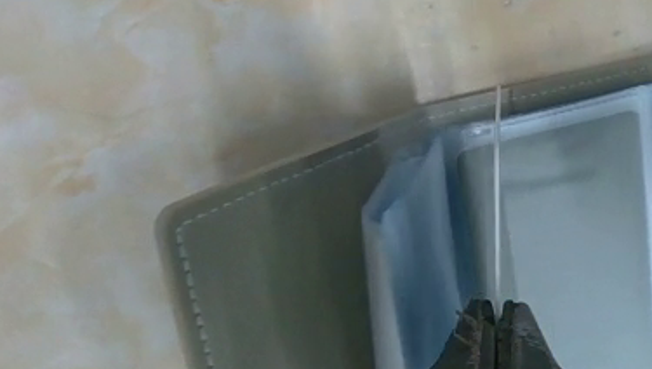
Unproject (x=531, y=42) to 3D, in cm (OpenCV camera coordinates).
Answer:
(5.4, -3.8, 19.6)

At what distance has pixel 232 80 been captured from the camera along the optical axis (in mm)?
180

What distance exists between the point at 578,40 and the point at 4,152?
14.0cm

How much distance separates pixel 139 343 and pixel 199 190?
0.127 ft

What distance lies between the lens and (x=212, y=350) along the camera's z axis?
0.187 metres

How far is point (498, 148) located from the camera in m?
0.187

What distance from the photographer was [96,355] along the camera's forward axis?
18.6 centimetres

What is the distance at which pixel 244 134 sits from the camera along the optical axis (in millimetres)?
183

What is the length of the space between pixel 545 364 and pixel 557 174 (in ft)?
0.315

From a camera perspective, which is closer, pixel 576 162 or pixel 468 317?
pixel 468 317

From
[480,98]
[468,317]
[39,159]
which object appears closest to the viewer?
[468,317]

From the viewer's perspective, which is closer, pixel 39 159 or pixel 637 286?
pixel 39 159

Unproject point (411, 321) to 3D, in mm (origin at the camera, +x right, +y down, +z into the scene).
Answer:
(19, 29, 161)

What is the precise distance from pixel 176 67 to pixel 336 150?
4.0 cm

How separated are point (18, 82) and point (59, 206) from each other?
0.088ft

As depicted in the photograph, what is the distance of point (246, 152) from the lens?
0.605 feet

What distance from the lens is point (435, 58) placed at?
0.191m

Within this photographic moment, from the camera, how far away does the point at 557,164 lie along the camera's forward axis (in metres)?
0.190

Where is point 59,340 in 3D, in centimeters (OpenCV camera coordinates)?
(-5.8, 3.5, 18.3)

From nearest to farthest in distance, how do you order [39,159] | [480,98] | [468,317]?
1. [468,317]
2. [39,159]
3. [480,98]

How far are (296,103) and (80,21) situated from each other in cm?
4.7

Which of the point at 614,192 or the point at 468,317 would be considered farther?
the point at 614,192

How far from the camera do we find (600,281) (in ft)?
0.658
